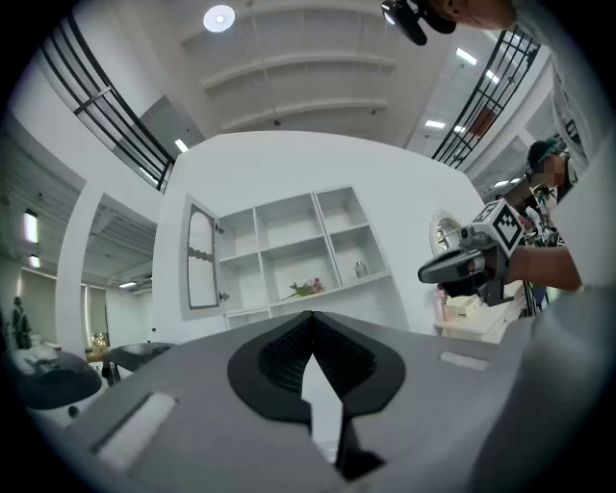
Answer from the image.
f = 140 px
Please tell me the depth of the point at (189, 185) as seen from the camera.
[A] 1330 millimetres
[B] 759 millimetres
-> [A] 1330 millimetres
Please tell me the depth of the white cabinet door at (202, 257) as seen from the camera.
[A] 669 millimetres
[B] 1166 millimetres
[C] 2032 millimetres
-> [A] 669 millimetres
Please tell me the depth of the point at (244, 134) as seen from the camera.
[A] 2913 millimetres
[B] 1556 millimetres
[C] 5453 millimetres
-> [B] 1556 millimetres
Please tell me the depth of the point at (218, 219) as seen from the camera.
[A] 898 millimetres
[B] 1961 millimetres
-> [A] 898 millimetres
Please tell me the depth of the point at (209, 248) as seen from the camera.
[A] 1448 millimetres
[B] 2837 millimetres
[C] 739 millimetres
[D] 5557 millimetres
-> [C] 739 millimetres
